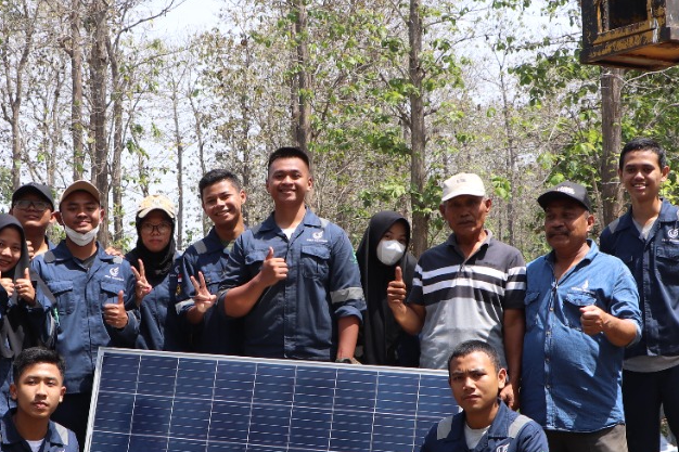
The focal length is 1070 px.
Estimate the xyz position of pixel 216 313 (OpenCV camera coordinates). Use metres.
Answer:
(-0.71, 0.50, 6.08)

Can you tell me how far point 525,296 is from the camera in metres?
5.45

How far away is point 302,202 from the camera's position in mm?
5931

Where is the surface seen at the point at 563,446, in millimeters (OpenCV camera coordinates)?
(1108, 1092, 5276)

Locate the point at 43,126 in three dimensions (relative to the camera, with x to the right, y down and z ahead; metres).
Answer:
(-8.84, -2.98, 31.77)

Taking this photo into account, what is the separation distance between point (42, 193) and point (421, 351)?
2342mm

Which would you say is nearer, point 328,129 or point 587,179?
point 587,179

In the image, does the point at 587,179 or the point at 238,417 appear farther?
the point at 587,179

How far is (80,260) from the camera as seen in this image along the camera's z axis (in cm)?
587

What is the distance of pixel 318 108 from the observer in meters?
19.3

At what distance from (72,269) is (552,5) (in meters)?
12.8

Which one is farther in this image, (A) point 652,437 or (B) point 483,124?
(B) point 483,124

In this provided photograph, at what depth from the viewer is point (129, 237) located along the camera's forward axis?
29711mm

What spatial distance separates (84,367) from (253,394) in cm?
97

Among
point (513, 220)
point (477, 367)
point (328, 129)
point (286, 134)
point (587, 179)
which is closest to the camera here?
point (477, 367)

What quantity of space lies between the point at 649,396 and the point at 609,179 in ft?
24.8

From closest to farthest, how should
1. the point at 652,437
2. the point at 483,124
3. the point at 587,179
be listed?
the point at 652,437, the point at 587,179, the point at 483,124

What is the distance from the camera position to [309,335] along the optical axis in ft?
19.4

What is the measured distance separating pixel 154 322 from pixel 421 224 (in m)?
11.0

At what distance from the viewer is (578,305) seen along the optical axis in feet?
17.0

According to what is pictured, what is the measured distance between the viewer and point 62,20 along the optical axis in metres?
25.0

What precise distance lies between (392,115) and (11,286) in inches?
541

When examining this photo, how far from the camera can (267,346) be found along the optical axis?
19.5 feet
